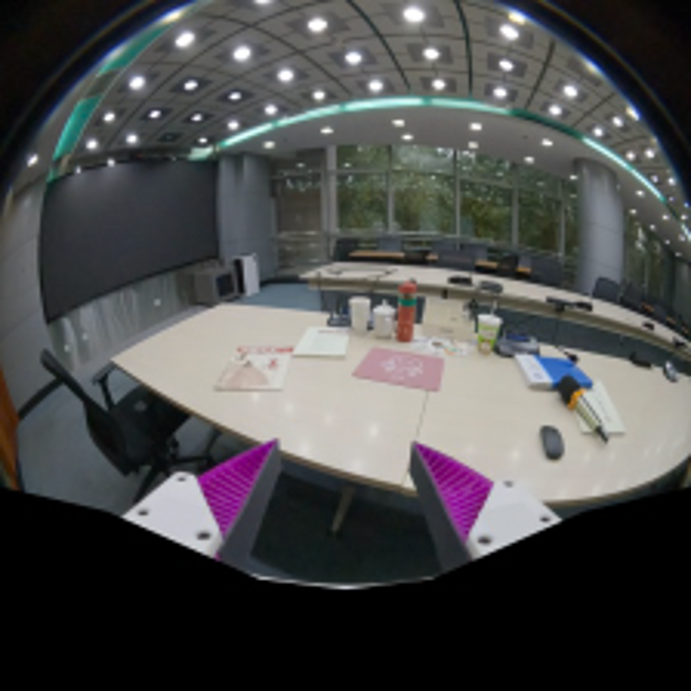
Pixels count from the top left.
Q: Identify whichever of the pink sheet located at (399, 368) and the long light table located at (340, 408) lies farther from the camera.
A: pink sheet
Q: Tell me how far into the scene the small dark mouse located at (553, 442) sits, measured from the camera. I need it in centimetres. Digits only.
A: 44.5
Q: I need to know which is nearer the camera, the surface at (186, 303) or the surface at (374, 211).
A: surface at (186, 303)
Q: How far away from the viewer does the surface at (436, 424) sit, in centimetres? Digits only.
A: 59.3
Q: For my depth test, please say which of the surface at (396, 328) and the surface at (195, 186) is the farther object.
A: surface at (195, 186)
